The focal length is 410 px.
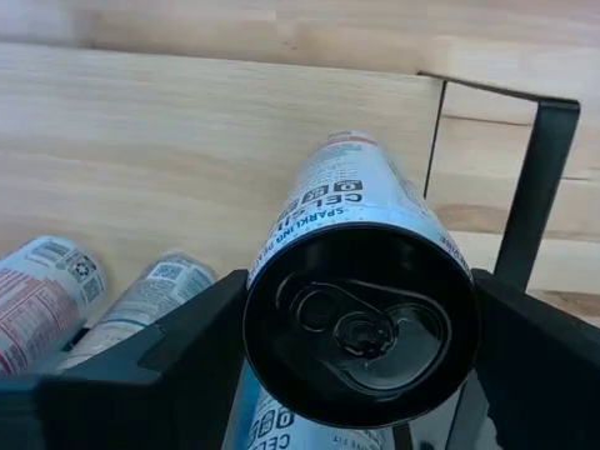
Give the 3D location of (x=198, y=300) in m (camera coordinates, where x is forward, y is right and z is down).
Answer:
(0.087, -0.021, 0.016)

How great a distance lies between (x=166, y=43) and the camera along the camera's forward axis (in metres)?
0.276

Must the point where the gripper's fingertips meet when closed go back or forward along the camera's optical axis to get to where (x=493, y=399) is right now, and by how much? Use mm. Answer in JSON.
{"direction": "back", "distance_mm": 23}

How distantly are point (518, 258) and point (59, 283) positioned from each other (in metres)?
0.252

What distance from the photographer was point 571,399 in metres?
0.061

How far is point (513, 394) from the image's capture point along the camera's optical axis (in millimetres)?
78

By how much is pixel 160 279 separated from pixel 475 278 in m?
0.210

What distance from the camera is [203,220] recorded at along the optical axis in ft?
0.901

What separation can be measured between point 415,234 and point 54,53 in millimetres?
252

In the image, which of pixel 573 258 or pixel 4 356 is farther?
pixel 573 258

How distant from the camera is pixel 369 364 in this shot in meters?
0.091

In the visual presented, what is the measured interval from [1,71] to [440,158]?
0.935 ft

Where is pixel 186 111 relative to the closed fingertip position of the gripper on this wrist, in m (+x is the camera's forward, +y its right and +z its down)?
(0.139, -0.084, -0.087)

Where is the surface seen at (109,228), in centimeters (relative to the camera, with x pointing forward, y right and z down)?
(28.3, -13.0, 0.2)

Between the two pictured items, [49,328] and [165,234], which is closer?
[49,328]

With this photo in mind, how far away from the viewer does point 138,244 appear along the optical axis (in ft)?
0.938

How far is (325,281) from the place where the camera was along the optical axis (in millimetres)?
90

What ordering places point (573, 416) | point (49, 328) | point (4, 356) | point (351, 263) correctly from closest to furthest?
point (573, 416) < point (351, 263) < point (4, 356) < point (49, 328)

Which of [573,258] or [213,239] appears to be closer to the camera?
[213,239]

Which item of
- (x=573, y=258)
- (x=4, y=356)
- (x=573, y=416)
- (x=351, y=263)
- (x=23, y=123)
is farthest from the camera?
(x=573, y=258)

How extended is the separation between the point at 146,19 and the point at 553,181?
267 millimetres

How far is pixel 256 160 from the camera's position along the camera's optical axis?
25.5 cm

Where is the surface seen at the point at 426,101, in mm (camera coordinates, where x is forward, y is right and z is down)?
(232, 74, -72)

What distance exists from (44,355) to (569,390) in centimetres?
25.7

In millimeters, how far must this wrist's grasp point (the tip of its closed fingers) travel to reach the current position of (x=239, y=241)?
180

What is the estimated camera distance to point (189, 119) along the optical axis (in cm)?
24.9

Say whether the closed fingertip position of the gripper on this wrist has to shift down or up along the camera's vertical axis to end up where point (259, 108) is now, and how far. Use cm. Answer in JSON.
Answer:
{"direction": "up", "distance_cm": 8.8}
